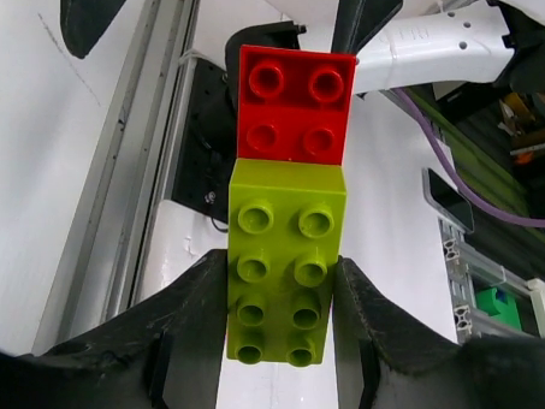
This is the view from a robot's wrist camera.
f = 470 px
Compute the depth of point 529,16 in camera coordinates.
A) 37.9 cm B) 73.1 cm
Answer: A) 37.9 cm
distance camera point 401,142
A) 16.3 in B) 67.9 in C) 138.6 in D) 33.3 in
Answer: D) 33.3 in
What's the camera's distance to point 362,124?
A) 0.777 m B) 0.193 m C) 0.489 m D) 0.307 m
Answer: A) 0.777 m
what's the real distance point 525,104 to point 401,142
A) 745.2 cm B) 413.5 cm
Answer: B) 413.5 cm
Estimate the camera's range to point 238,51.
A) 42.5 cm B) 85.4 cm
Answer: A) 42.5 cm
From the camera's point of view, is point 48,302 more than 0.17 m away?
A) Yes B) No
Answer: A) Yes
